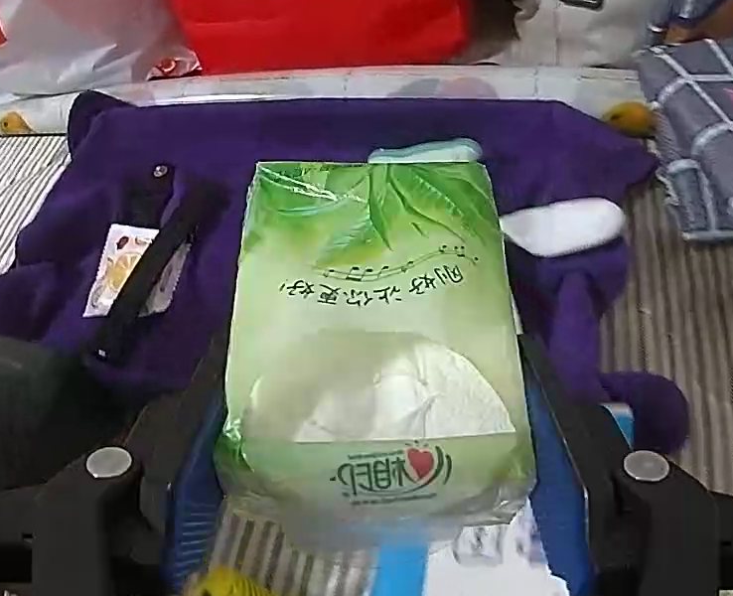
What is the depth value of the spot at (7, 548)? Report lengths in cm. Use a full sentence. -> The spot at (7, 548) lies at roughly 6.9 centimeters from the camera.
Estimate the camera's range to the spot at (380, 327). Report lengths in cm. Use a full sentence. -> The depth of the spot at (380, 327) is 10.6 centimeters.
Give the depth of the spot at (137, 578) relative to the camera. Report lengths in cm. Use a full sentence. -> Along the camera's viewing axis, the spot at (137, 578) is 7.0 centimeters out.
How far from the camera would you say the spot at (715, 244) is? Report lengths in cm. Use a full sentence. -> The camera depth at the spot at (715, 244) is 30.7 centimeters.
does the spot at (438, 531) sit further than 20 centimeters away from the lens
Answer yes or no. -> no
In this picture, how far from the camera is the spot at (282, 356)? Report lengths in cm. Use a full sentence. -> The camera depth at the spot at (282, 356) is 10.4 centimeters.
Give me the range from the camera to the spot at (480, 313). Report lengths in cm. Use a full sentence. -> The camera sees the spot at (480, 313) at a depth of 10.8 centimeters.
The spot at (137, 578) from the spot at (438, 531), distance? Report lengths in cm. Use a full sentence. -> Measured in 3D, the distance from the spot at (137, 578) to the spot at (438, 531) is 5.9 centimeters.
